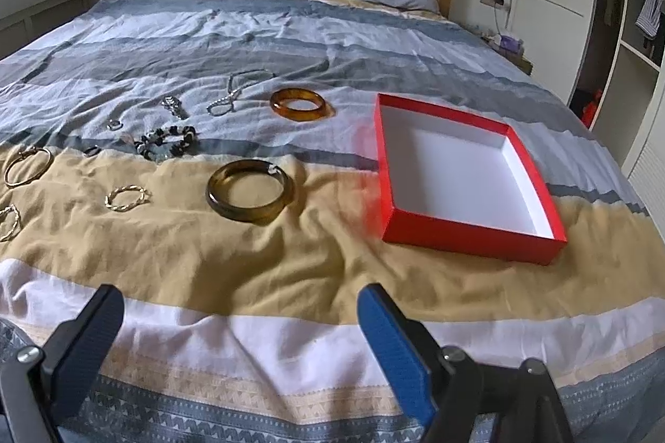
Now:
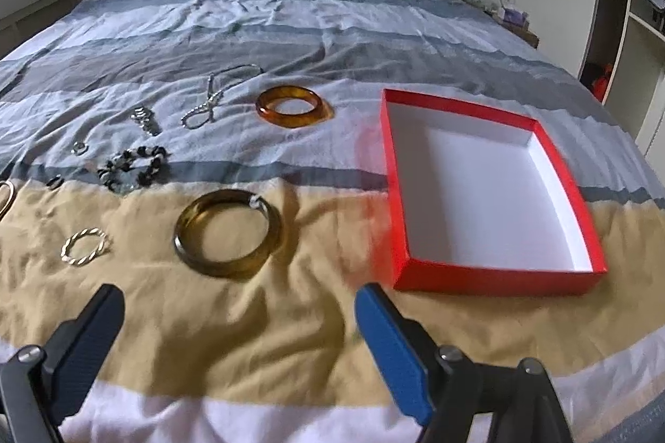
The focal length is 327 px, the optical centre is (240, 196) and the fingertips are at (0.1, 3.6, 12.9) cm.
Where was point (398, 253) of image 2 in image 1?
[386, 210]
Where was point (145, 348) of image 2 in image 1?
[185, 268]
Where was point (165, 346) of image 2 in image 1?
[202, 266]
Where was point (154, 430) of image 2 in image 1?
[191, 333]
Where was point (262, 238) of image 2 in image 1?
[279, 195]
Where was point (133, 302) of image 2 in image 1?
[175, 233]
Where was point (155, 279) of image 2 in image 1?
[192, 219]
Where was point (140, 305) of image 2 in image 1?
[181, 235]
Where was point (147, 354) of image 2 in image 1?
[187, 272]
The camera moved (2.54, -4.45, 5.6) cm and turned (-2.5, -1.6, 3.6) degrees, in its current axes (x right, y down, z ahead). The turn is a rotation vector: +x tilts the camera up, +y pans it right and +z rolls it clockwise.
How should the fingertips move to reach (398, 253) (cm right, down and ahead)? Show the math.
In image 1: (386, 210)
Lens distortion: too large to triangulate
Depth ≈ 19.1 cm
Right of the camera ≈ 10.2 cm
Down from the camera ≈ 3.7 cm
Offset = (right, down, depth) − fingertips = (10.2, 3.7, 19.1) − (0.1, 3.6, 12.9) = (10.1, 0.1, 6.2) cm
If I closed now, would that point be between the fingertips? no
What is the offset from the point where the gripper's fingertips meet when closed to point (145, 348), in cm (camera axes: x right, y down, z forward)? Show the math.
In image 1: (185, 268)
Lens distortion: too large to triangulate
Depth ≈ 16.7 cm
Right of the camera ≈ -5.4 cm
Down from the camera ≈ 8.7 cm
Offset = (right, down, depth) − fingertips = (-5.4, 8.7, 16.7) − (0.1, 3.6, 12.9) = (-5.5, 5.1, 3.8) cm
If I closed now, would that point be between the fingertips? no
